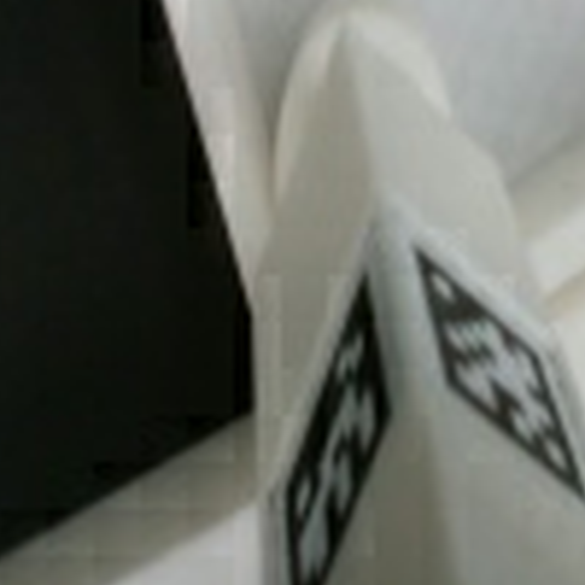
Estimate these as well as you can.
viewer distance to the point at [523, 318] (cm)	11.8
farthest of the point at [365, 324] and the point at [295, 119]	point at [295, 119]
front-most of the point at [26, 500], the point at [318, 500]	point at [318, 500]
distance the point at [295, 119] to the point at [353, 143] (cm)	4.2
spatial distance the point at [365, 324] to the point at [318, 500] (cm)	1.2
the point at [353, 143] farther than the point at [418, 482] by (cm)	4.2
